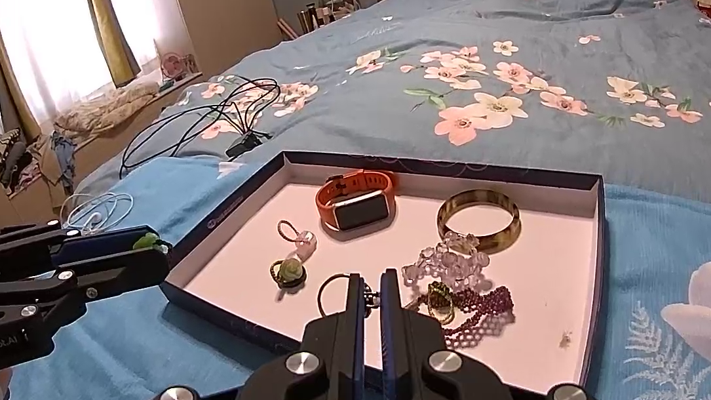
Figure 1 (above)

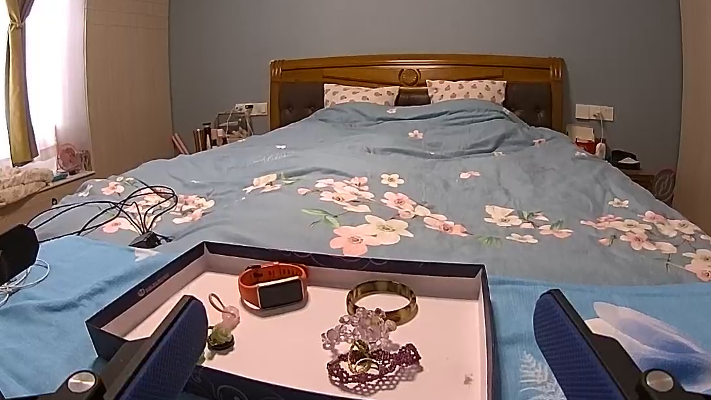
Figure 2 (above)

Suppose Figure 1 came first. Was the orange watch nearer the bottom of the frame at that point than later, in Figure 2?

no

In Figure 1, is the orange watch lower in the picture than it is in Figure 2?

no

